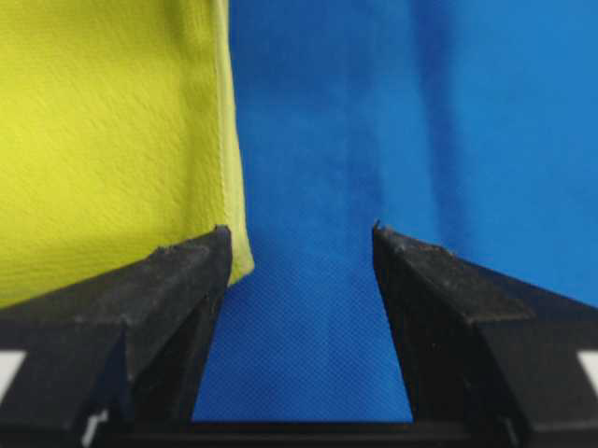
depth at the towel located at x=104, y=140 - 8 in
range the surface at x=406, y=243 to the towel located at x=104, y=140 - 5 in
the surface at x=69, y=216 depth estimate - 8 in
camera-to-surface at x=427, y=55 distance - 9 in
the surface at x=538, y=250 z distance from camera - 8 in
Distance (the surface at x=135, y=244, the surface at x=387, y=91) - 4 in
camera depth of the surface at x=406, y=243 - 5 in
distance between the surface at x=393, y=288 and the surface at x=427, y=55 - 5 in
